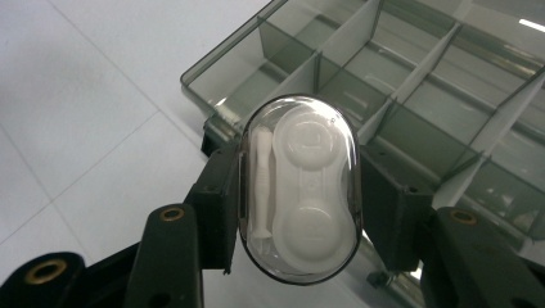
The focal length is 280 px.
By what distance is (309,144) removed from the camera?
8.3cm

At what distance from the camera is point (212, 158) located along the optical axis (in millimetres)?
89

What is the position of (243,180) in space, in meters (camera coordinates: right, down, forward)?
(-0.009, 0.008, 0.086)

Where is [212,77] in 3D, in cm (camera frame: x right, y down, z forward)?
(-3.7, -4.8, 17.5)

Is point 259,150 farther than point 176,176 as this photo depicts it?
No

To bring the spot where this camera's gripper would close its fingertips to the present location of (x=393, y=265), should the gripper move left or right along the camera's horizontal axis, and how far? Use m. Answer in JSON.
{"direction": "right", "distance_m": 0.024}

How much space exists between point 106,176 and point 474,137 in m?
0.237

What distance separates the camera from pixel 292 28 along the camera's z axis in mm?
215

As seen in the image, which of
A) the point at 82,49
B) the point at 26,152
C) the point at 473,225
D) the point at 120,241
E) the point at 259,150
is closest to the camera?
the point at 473,225

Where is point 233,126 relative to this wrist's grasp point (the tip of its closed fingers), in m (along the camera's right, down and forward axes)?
(-0.029, -0.023, 0.031)

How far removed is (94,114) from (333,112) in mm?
195

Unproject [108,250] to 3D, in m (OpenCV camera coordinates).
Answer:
(-0.098, 0.058, 0.167)

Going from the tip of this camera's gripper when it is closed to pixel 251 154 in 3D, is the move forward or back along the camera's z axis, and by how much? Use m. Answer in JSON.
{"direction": "back", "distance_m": 0.027}

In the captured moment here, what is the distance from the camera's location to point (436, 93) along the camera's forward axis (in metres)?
0.182

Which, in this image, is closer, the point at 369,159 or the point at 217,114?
the point at 369,159

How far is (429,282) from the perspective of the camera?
0.065m

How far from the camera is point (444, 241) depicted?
0.061 m

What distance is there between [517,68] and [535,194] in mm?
68

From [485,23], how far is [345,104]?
12.4cm

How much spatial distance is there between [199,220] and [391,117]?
4.69 inches

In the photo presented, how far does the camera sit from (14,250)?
173mm

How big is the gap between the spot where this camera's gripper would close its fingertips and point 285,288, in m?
0.073

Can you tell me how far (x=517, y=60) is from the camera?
5.72 inches

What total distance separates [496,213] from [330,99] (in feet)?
0.370

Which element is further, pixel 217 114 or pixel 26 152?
pixel 26 152

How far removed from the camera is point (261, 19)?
6.71 inches

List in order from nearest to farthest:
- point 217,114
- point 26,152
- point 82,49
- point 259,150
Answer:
point 259,150 < point 217,114 < point 26,152 < point 82,49
